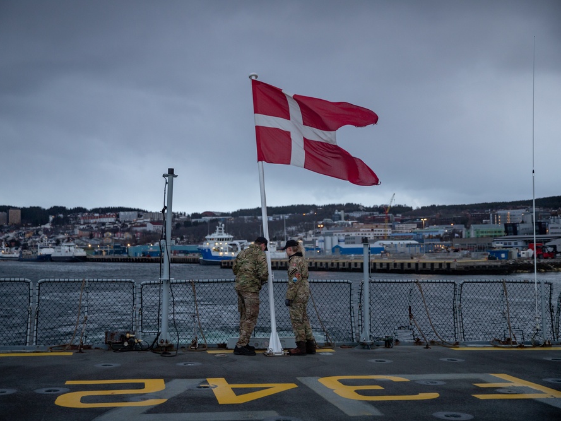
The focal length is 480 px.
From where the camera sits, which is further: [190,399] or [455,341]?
[455,341]

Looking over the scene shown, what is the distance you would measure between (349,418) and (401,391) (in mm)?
1342

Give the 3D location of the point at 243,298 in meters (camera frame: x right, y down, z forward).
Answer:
(-0.63, 1.52, 8.23)

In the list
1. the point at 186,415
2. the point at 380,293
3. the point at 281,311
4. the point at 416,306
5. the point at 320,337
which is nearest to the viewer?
the point at 186,415

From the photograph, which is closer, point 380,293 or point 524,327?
point 524,327

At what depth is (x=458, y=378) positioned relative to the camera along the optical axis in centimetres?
656

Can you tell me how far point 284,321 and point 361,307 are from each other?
42.3 ft

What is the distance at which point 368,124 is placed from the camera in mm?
8823

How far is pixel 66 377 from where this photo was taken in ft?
20.3

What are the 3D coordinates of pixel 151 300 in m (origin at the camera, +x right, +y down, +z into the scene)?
(-9.11, 6.34, 33.35)

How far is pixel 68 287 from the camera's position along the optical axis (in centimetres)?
4772

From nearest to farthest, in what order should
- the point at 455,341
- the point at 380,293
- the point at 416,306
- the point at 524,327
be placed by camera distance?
the point at 455,341
the point at 524,327
the point at 416,306
the point at 380,293

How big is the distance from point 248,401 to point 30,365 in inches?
142

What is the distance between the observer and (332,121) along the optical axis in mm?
8859

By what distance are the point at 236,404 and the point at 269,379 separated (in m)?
1.25

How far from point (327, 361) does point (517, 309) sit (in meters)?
26.6

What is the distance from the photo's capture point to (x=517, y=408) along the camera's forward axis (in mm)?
5157

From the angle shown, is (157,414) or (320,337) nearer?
(157,414)

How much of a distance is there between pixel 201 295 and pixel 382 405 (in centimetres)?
3624

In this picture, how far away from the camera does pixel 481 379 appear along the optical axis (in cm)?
654

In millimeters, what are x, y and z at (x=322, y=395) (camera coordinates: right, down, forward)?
(481, 2141, 5548)

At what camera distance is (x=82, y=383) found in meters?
5.90

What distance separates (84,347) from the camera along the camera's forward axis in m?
8.38
